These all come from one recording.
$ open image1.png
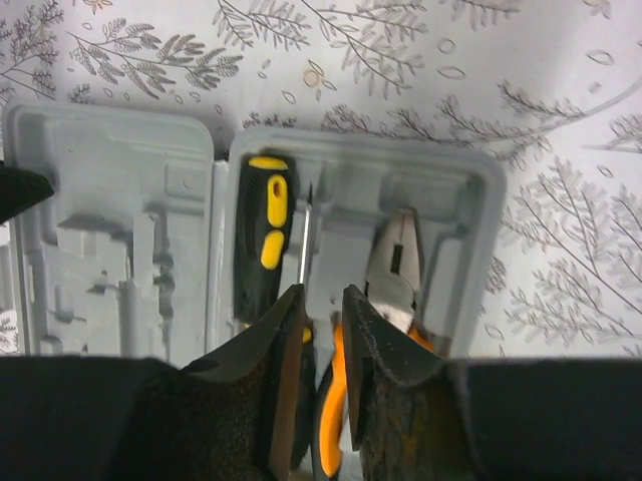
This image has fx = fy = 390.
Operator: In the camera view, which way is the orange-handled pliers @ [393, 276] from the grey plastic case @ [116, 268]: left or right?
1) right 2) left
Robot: 1
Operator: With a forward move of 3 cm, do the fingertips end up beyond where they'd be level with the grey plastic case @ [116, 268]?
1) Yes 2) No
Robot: 2
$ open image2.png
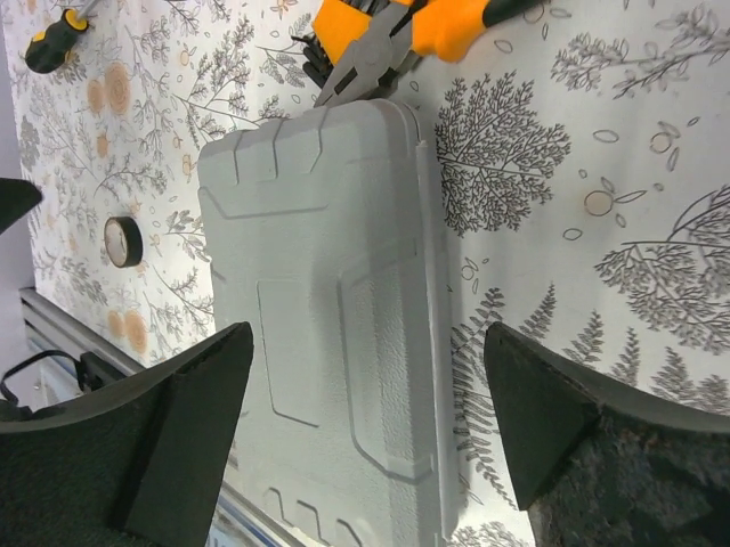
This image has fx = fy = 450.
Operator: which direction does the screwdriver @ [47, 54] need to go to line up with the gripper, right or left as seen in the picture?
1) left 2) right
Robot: 2
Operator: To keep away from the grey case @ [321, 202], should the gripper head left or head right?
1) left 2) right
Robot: 2
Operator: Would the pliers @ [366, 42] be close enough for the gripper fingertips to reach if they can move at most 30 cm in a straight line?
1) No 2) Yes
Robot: 2
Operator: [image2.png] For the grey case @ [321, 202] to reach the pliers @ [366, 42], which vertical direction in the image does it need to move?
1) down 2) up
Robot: 2
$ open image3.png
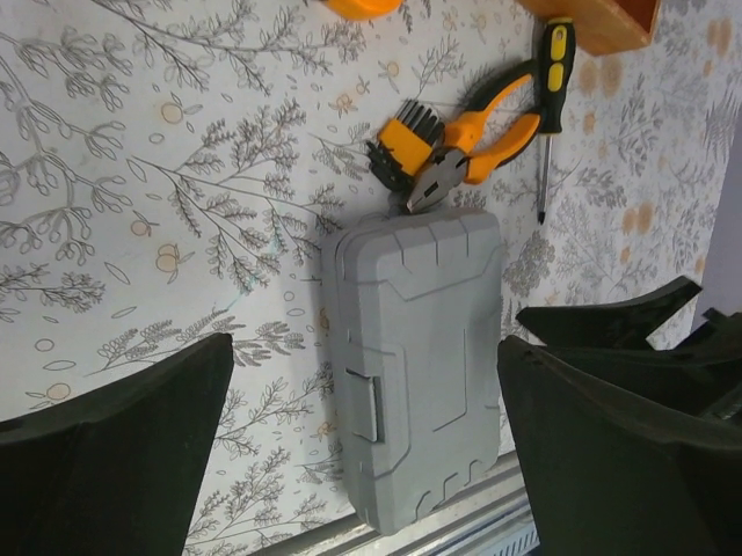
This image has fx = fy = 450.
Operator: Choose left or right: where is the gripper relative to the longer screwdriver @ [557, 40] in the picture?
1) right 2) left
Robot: 2
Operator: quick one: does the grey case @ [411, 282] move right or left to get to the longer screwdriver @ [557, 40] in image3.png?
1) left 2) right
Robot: 2
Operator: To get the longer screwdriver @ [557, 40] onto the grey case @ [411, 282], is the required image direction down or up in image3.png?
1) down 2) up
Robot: 1
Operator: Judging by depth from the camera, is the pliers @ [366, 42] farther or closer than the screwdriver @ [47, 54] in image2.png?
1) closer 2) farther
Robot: 1
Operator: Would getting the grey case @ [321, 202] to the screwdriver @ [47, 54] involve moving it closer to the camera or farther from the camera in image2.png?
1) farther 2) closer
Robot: 1
